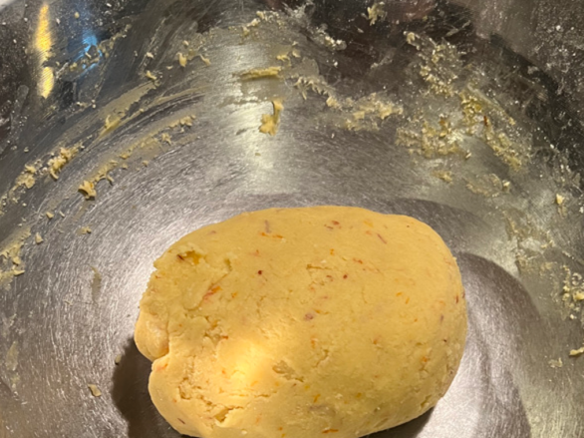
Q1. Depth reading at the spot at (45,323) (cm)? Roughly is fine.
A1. 47

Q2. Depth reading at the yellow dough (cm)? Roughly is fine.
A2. 43

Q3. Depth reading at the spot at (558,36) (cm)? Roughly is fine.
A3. 47

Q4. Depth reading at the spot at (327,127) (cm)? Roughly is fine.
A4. 53

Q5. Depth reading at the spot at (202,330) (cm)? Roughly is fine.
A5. 43

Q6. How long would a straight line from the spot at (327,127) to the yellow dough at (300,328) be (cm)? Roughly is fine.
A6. 15

